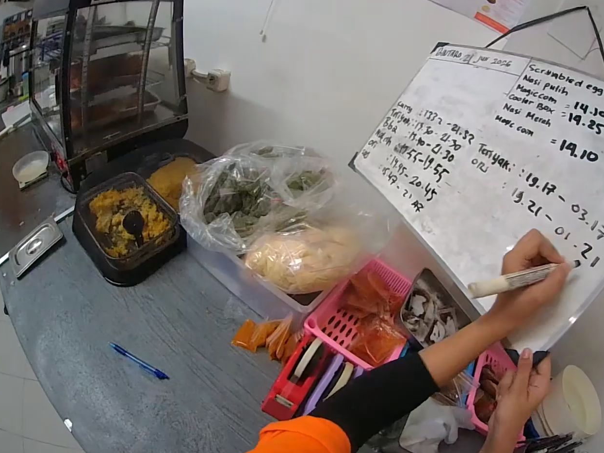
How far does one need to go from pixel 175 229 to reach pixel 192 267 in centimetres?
10.3

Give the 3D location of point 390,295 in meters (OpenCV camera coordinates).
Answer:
(0.220, 0.172, 0.707)

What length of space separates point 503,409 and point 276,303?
1.586ft

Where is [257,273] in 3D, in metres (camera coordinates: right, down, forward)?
(-0.082, 0.085, 0.541)

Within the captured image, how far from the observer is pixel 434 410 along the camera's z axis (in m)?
0.434

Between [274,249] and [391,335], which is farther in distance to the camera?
[391,335]

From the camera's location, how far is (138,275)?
60.9cm

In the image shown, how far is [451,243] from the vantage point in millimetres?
383

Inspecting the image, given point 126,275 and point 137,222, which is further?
point 137,222

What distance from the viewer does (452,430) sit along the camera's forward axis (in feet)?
1.279

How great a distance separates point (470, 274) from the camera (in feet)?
1.108

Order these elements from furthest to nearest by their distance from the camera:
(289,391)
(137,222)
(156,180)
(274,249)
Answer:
(156,180), (137,222), (274,249), (289,391)

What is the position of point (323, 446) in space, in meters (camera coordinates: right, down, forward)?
(0.011, 0.189, 0.206)

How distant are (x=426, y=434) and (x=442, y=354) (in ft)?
1.002

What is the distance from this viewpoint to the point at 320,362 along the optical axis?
1.590 feet

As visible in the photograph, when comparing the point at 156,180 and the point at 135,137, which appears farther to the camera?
the point at 135,137

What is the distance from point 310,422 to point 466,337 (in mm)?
178

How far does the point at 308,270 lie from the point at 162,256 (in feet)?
1.262

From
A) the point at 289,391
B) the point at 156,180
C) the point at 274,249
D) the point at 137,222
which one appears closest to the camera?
the point at 289,391

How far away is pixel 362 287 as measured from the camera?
67.0 centimetres

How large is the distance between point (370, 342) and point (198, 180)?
488mm

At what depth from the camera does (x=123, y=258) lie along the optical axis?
605 mm

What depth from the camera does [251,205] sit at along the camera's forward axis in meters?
0.625
